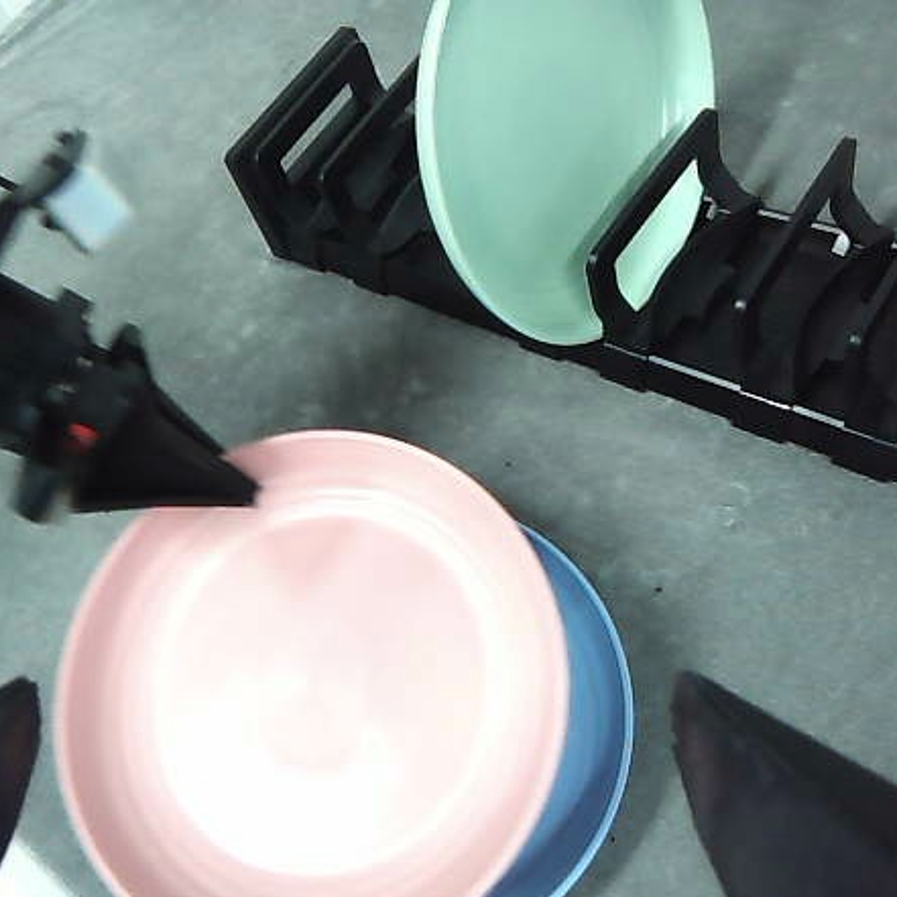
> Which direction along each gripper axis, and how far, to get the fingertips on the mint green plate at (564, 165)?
Right: 0.100 metres, up: 0.055 metres, forward: 0.363 metres.
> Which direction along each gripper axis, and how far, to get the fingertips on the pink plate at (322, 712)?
Left: 0.014 metres, down: 0.145 metres, forward: 0.204 metres.
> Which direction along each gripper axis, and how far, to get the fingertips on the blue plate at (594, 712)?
Right: 0.095 metres, down: 0.146 metres, forward: 0.206 metres.
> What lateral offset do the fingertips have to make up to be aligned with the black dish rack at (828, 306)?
Right: 0.216 metres.
